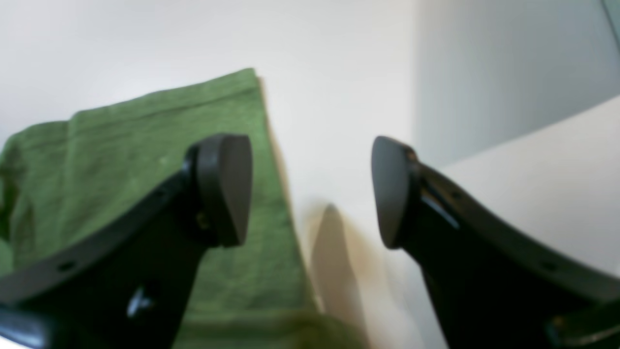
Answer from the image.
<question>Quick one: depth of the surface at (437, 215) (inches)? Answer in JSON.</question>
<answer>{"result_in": 2.8}</answer>
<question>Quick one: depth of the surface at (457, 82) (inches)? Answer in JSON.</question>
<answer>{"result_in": 6.6}</answer>
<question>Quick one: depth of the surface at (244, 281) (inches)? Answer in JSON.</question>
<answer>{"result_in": 5.7}</answer>
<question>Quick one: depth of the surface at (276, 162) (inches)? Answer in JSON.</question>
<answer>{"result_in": 6.2}</answer>
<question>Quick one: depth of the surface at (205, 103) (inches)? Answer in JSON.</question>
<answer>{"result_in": 6.7}</answer>
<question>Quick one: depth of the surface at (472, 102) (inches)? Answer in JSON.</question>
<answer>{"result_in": 6.4}</answer>
